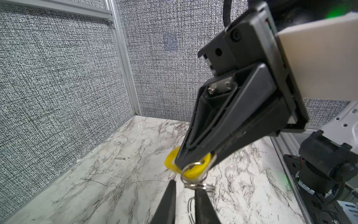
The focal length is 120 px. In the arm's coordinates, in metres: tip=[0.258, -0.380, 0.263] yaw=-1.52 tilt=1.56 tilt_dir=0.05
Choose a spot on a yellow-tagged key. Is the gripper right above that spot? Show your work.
Yellow-tagged key: pixel (192, 172)
Spot straight below the gripper: (183, 187)
Gap right in the picture ≈ 0.007 m
Gap up in the picture ≈ -0.008 m (measured parallel to the ground, though from here the point appears above the landing spot)
Picture right, in the arm's axes = (cos(yaw), sin(yaw)) = (cos(-1.52), sin(-1.52)) = (0.051, -0.999)
Picture up, in the arm's axes = (-sin(yaw), cos(yaw)) = (0.999, 0.051)
Move = gap right × picture right + gap up × picture up = 0.007 × (0.051, -0.999) + (-0.008) × (0.999, 0.051) = (-0.008, -0.007) m
Goal = tip + move = (0.258, -0.380) + (-0.008, -0.007) = (0.250, -0.387) m
Distance to move = √((-0.008)² + (-0.007)²) = 0.011 m
Lined up (within 0.02 m)? 0.011 < 0.02, so yes
